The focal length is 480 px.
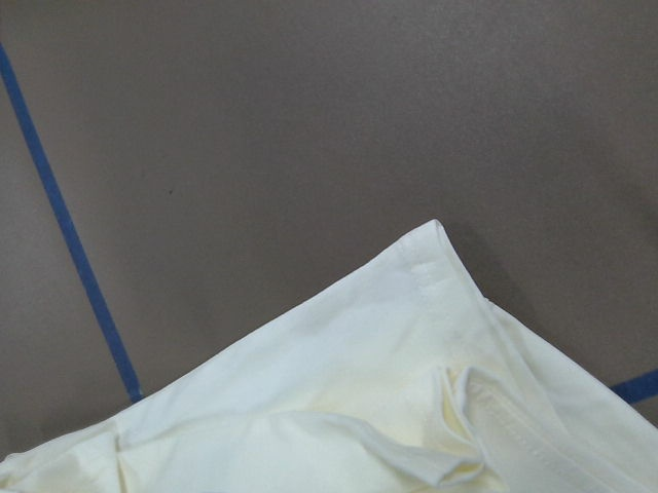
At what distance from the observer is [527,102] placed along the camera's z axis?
0.217 meters

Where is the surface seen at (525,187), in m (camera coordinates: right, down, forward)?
(0.089, -0.026, 0.217)

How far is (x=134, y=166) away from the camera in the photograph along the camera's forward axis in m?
0.278

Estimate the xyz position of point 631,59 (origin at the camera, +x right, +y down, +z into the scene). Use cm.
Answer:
(13.0, -8.1, 20.5)

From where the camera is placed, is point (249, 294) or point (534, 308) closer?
point (534, 308)

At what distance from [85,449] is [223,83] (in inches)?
8.97

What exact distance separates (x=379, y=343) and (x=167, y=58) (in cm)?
19.9

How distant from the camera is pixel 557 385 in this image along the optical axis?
0.203 meters

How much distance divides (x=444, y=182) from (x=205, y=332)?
151 mm

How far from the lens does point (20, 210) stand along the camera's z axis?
30.3cm

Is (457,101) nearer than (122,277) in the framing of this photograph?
Yes

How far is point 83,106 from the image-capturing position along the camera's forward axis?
0.948 ft

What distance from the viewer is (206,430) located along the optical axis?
25.9 centimetres

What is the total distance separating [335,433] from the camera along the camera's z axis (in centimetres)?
23.5

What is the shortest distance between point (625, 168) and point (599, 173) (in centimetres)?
1.0

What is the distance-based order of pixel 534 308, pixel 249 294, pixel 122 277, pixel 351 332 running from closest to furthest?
pixel 534 308, pixel 351 332, pixel 249 294, pixel 122 277

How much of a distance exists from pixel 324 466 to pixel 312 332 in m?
0.066

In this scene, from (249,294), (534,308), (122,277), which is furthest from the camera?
(122,277)

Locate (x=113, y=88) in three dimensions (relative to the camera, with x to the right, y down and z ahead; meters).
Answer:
(-0.129, -0.093, 0.283)

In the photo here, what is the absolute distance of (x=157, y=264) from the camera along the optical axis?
0.273 m

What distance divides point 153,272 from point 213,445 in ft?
0.332

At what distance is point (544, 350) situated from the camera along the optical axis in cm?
20.5

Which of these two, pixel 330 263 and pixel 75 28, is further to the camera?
pixel 75 28
